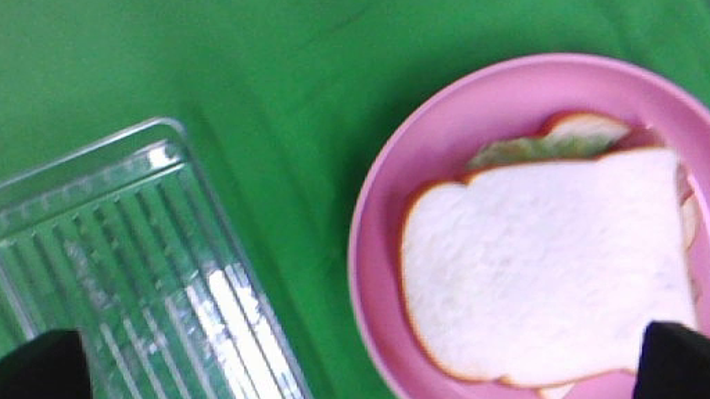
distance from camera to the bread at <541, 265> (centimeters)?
31.4 centimeters
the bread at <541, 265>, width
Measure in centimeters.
13.2 centimeters
